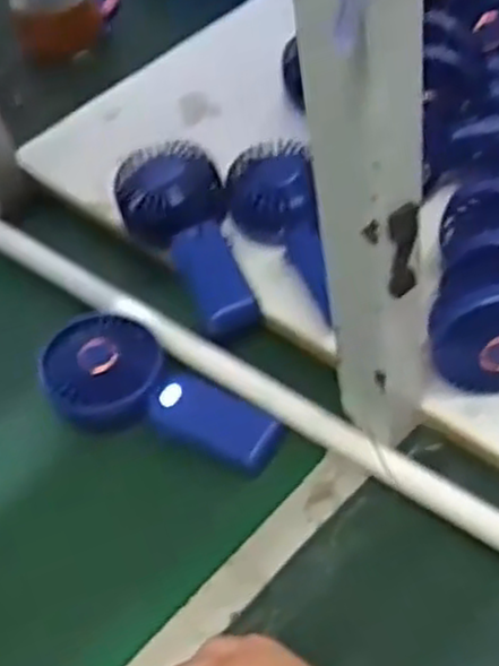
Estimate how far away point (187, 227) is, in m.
0.651
